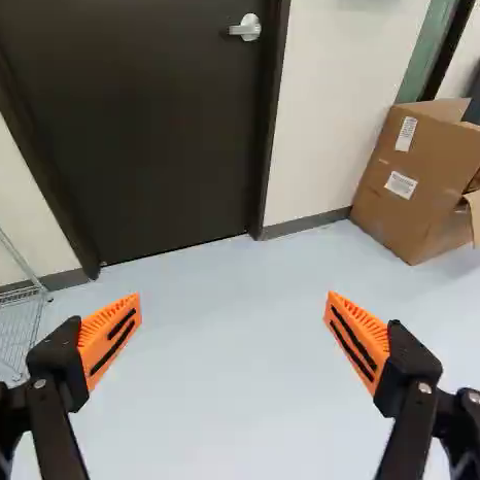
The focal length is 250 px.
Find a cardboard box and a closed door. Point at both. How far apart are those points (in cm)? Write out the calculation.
Cardboard box: pixel (430, 176), depth: about 110.0 cm
Closed door: pixel (146, 120), depth: about 99.0 cm
Gap in the image plane: about 125.7 cm
Depth gap = 110.0 - 99.0 = 11.0 cm
Straight-line distance = sqrt(gap in the image plane^2 + depth gap^2) = sqrt(125.7^2 + 11.0^2) = 126.2 cm
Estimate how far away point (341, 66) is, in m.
1.047
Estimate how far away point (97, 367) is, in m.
0.134
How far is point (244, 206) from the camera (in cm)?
140.6
